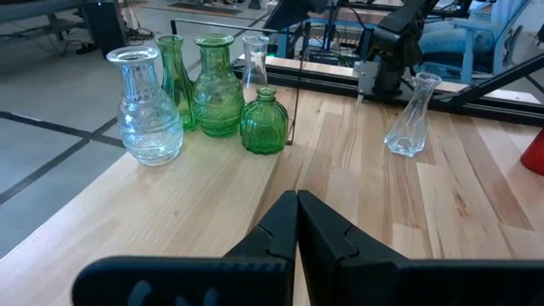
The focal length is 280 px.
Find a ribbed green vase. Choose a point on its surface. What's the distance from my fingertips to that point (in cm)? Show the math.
Where the fingertips would meet: at (299, 203), depth ~ 11.0 cm
Ribbed green vase: at (265, 118), depth ~ 36.1 cm
Forward = object depth - fingertip depth = 36.1 - 11.0 = 25.1 cm
Right of the fingertips ~ -2.1 cm
Down from the fingertips ~ -6.8 cm
Total distance = sqrt(forward**2 + right**2 + down**2) = sqrt(25.1**2 + (-2.1)**2 + (-6.8)**2) = 26.1 cm
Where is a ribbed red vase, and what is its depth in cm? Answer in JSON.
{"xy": [531, 158], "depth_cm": 45.1}
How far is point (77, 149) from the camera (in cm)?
180.7
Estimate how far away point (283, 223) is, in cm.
7.5
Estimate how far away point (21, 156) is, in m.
1.722
